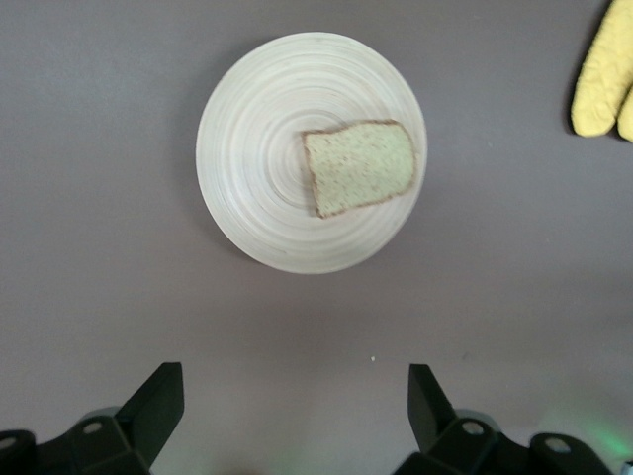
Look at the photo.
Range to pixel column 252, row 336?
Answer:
581 mm
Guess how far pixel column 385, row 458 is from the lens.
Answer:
725 mm
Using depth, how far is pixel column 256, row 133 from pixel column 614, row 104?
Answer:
574 mm
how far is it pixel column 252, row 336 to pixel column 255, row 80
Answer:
360 mm
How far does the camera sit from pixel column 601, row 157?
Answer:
659 mm
